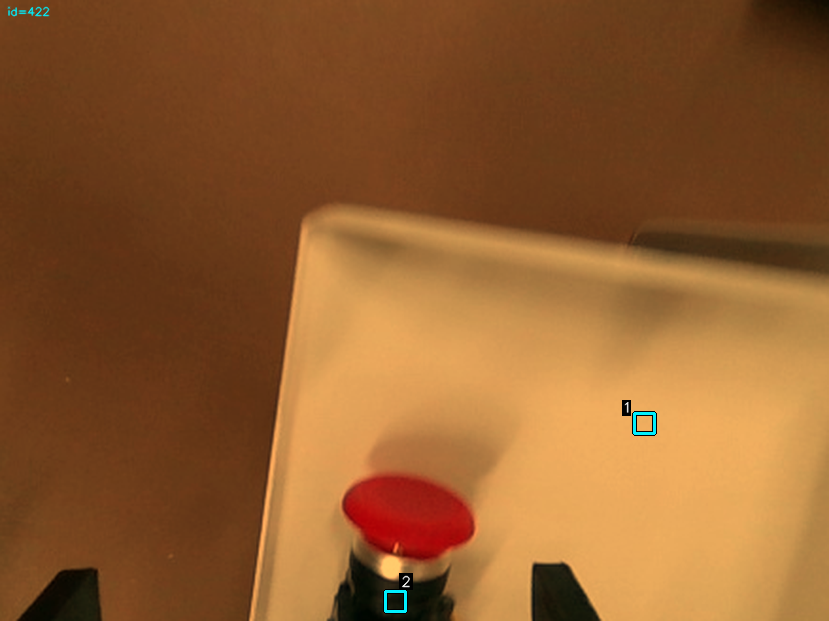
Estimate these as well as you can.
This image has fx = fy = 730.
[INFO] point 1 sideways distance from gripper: right 0.095 m
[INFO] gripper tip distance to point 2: 0.054 m
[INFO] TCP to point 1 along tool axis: 0.057 m
